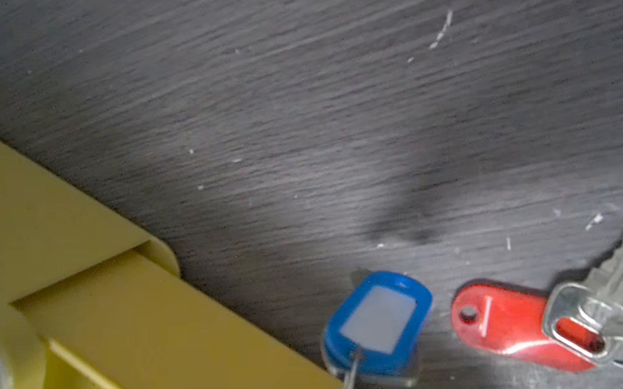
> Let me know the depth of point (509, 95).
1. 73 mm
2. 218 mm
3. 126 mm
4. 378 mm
3. 126 mm
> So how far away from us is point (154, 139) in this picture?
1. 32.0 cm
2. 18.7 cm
2. 18.7 cm
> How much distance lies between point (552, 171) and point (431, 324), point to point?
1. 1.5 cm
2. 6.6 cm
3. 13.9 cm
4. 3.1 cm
2. 6.6 cm
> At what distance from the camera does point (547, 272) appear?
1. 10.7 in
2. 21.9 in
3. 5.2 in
3. 5.2 in
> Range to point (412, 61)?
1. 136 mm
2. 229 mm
1. 136 mm
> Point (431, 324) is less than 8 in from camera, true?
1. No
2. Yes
2. Yes
